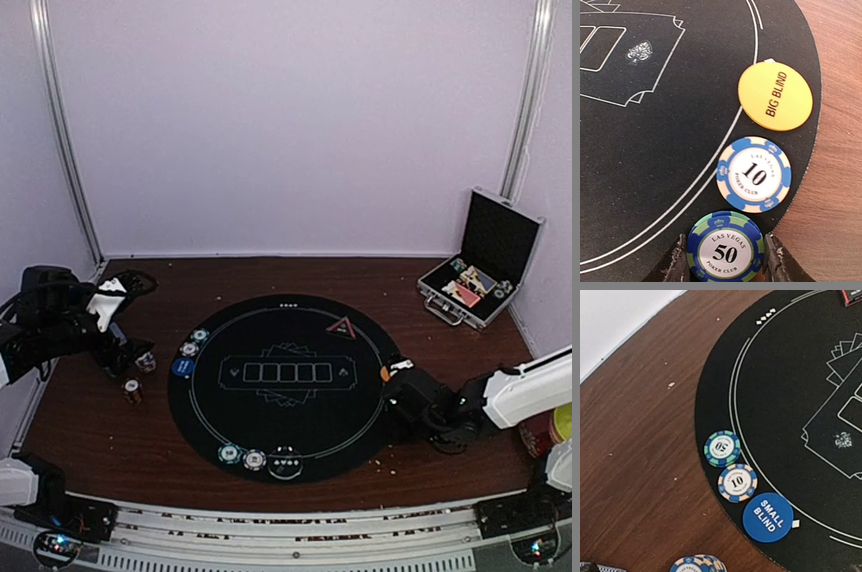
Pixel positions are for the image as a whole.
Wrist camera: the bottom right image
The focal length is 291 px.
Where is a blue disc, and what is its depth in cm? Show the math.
Pixel: (768, 515)
Opposite edges: (742, 518), (793, 518)
Size in the image = 793 − 742 = 51 px
True size ≈ 4.9 cm
Distance from the camera = focal length × true size / size in the image = 291 × 4.9 / 51 = 28.0 cm
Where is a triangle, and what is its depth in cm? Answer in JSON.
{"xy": [856, 290], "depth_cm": 37.3}
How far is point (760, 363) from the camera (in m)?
0.363
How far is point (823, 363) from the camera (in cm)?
33.5
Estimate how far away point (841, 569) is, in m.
0.223
